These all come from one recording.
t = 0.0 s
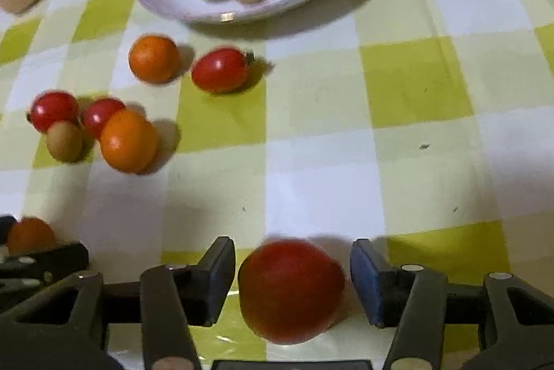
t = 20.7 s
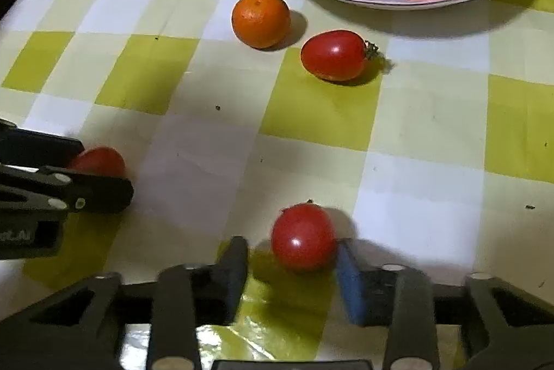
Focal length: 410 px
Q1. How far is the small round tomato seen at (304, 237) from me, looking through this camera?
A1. The camera is 13.7 centimeters from the small round tomato seen at (304, 237).

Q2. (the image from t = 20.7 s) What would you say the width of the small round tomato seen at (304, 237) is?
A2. Maybe 2.4 centimeters.

